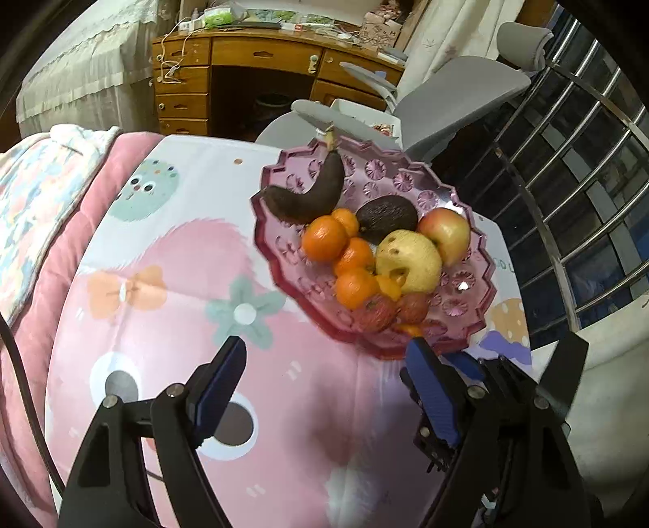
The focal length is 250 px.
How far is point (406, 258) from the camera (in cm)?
22.6
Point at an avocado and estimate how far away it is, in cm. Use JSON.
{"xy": [384, 215], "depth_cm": 26.3}
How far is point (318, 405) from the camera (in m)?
0.205
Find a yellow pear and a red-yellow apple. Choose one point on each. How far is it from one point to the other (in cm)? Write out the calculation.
Yellow pear: pixel (406, 255), depth ≈ 22.6 cm
Red-yellow apple: pixel (449, 230), depth ≈ 23.9 cm
Offset in the image plane ≈ 6.3 cm
Depth offset = 23.9 − 22.6 = 1.3 cm
Straight-line distance = √(offset in the image plane² + depth offset²) = √(6.3² + 1.3²) = 6.4 cm
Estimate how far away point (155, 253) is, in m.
0.229
